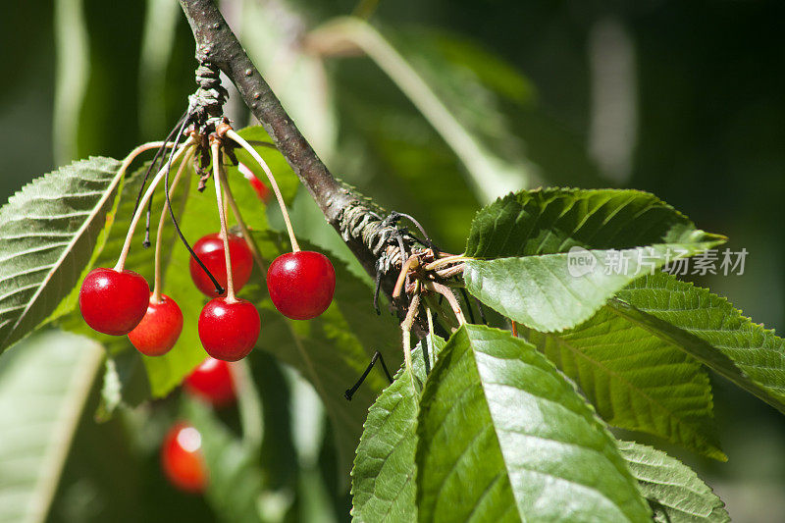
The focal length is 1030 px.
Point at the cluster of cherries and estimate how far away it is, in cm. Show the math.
Position in the image: (224, 310)
Edge pixels: (82, 316), (334, 273)
Apparent size = √((334 − 82)² + (316 − 273)²) = 256 px
Real size ≈ 7.8 cm
Depth = focal length × real size / apparent size = 1030 × 7.8 / 256 = 31.4 cm
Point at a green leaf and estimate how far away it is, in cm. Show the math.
Position in the image: (566, 254)
Edge pixels: (464, 272), (721, 236)
Apparent size = √((721 − 464)² + (272 − 236)²) = 260 px
Real size ≈ 7.1 cm
Depth = focal length × real size / apparent size = 1030 × 7.1 / 260 = 28.1 cm
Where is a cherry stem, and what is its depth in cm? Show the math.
Position in the image: (222, 218)
Edge pixels: (214, 141), (232, 302)
Apparent size = √((232 − 214)² + (302 − 141)²) = 162 px
Real size ≈ 5.0 cm
Depth = focal length × real size / apparent size = 1030 × 5.0 / 162 = 31.8 cm
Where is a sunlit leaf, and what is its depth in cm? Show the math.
Position in the image: (513, 441)
Edge pixels: (427, 382), (649, 519)
Apparent size = √((649 − 427)² + (519 − 382)²) = 261 px
Real size ≈ 6.8 cm
Depth = focal length × real size / apparent size = 1030 × 6.8 / 261 = 26.8 cm
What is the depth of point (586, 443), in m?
0.27
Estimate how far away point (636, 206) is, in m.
0.28
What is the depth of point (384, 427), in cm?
29.3
